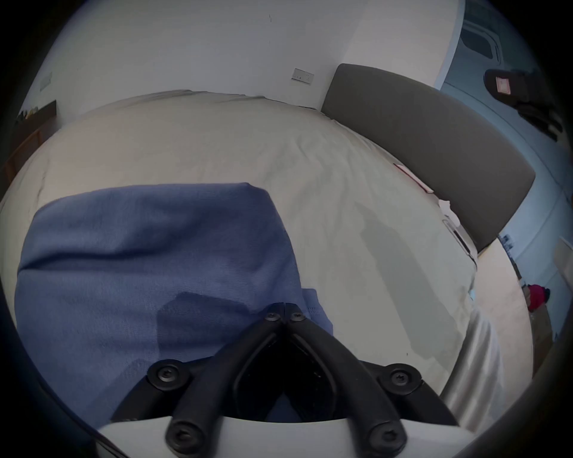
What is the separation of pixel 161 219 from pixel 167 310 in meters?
0.073

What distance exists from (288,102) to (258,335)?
148.1 centimetres

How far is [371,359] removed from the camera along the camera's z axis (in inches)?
4.17

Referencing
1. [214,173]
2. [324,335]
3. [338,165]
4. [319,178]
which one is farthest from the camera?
[338,165]

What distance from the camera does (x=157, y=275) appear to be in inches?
4.08

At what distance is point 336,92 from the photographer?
39.21 inches

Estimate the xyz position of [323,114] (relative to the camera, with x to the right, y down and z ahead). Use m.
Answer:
(0.280, -0.888, 1.098)

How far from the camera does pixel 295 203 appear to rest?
210mm

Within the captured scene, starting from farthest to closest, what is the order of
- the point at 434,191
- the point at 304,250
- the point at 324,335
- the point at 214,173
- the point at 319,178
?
the point at 434,191, the point at 319,178, the point at 214,173, the point at 304,250, the point at 324,335

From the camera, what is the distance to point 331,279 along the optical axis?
0.152 metres

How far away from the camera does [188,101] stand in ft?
1.662

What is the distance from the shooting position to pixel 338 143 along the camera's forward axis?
508mm

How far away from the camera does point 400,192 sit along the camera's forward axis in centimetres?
39.0

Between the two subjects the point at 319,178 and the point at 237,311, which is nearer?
the point at 237,311

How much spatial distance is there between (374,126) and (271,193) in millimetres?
1004

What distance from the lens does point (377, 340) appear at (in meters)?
0.119

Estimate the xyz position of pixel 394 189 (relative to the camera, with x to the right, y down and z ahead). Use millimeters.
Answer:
(287, -108, 387)

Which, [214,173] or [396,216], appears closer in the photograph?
[214,173]

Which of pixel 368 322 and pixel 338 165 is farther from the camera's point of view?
pixel 338 165

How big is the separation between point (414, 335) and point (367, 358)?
0.249 ft

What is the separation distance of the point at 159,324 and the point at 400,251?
0.944 feet

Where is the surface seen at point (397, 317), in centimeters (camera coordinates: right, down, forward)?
(11.6, 9.3, 13.9)

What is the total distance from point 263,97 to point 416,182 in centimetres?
113.4
